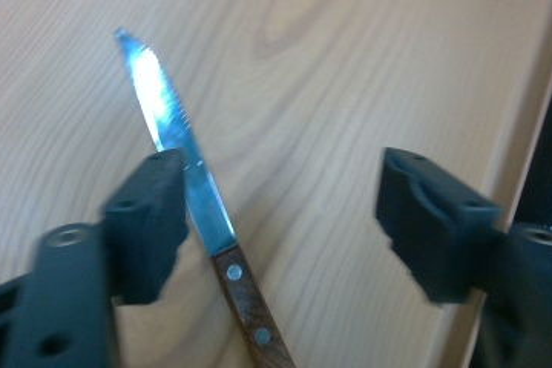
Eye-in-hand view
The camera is 5.8 inches above the table.
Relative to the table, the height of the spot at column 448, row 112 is 0.0 inches.
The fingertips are 1.6 inches off the table.
